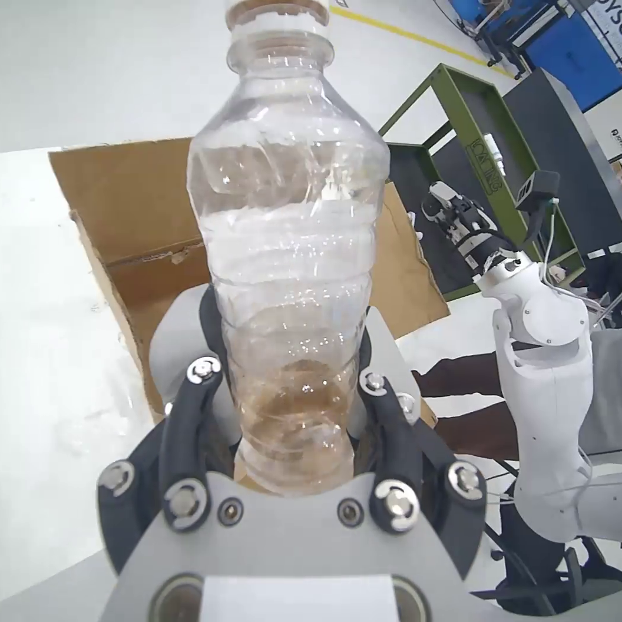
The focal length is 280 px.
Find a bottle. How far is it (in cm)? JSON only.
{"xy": [286, 175], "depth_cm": 7.8}
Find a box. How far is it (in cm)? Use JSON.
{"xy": [126, 195], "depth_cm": 24.2}
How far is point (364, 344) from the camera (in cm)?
10.8
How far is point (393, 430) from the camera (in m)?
0.076
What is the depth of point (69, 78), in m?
1.041
